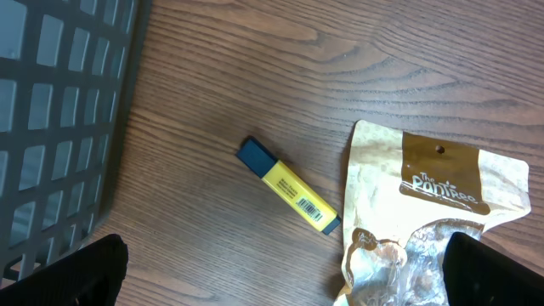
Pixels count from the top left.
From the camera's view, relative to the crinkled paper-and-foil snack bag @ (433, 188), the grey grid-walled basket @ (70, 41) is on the left.
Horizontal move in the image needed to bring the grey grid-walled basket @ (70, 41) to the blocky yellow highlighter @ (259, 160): right.
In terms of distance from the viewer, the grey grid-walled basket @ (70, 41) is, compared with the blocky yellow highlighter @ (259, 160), closer.
